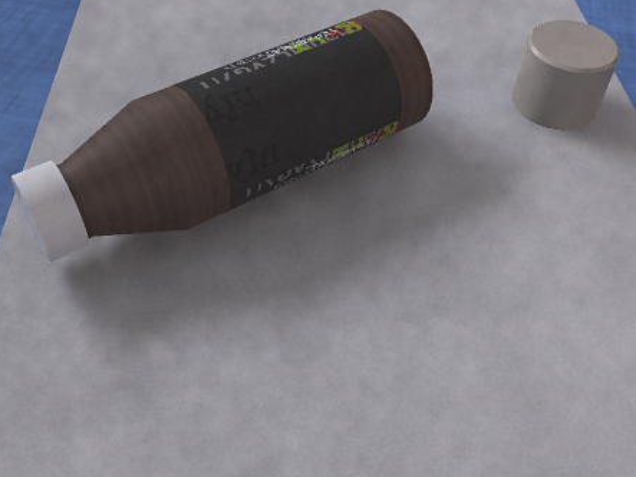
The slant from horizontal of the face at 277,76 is 13°.
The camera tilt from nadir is 40°.
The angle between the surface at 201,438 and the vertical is 90°.
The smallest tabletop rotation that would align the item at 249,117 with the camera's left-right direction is 35°.
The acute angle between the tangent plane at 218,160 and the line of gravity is 32°.
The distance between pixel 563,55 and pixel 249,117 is 13 centimetres.
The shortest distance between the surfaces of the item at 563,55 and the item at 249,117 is 5 centimetres.
